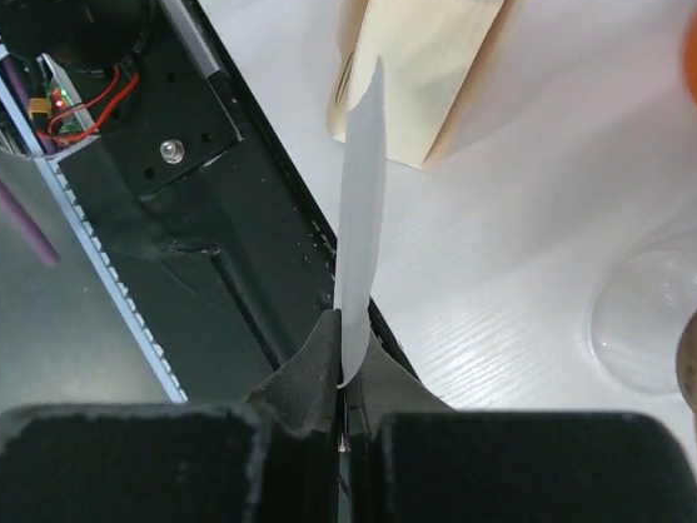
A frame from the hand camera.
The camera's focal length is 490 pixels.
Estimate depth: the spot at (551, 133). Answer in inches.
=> 10.8 in
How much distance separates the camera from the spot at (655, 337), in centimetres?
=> 27.7 cm
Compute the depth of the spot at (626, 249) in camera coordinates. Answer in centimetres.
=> 27.5 cm
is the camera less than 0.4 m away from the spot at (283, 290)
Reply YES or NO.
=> YES
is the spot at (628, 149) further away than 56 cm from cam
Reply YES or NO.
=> NO
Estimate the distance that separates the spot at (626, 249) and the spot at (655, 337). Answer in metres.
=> 0.053 m
